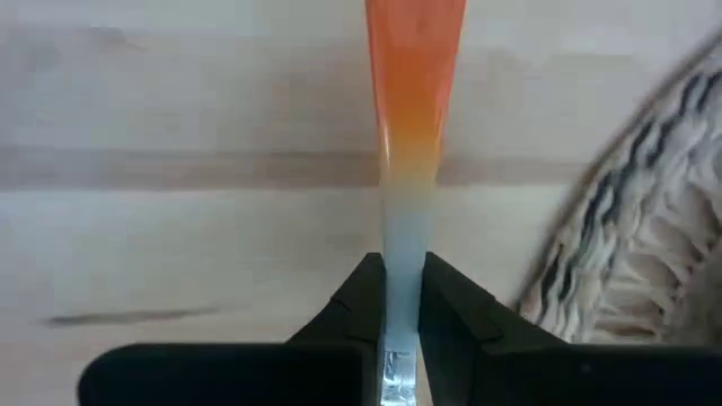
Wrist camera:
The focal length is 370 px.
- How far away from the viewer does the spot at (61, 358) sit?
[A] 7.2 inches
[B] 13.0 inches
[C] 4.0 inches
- C
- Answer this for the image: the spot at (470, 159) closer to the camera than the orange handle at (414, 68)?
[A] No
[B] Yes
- A
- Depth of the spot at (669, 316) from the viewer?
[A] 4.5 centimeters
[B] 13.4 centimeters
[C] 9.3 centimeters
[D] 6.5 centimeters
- B
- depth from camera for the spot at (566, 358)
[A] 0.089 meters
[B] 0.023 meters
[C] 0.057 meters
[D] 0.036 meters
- D
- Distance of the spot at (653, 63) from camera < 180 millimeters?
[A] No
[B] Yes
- B
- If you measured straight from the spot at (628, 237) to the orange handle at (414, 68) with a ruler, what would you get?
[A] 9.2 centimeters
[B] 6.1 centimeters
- A
